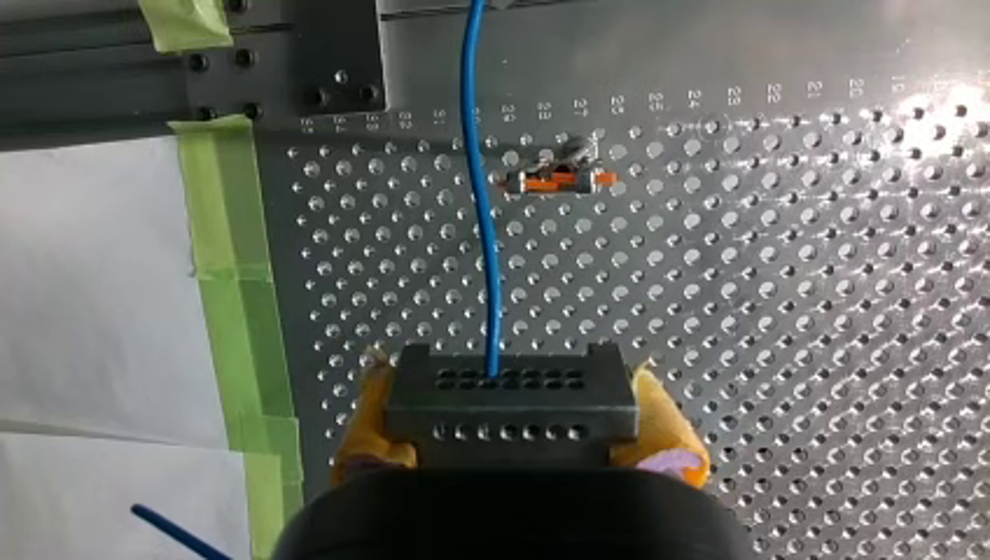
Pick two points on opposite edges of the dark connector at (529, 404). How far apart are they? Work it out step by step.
Real span ≈ 4.1 cm
Endpoints: (386, 404), (633, 404)
Span in pixels = 633 - 386 = 247 px
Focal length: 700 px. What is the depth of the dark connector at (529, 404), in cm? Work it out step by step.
Depth = focal length · real span / span in pixels = 700 · 4.1 / 247 = 11.6 cm
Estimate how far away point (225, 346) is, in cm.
45.9
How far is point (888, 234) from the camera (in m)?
0.377
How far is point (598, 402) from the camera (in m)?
0.115
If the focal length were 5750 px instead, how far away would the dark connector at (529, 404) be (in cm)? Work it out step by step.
Depth = focal length · real span / span in pixels = 5750 · 4.1 / 247 = 95.4 cm
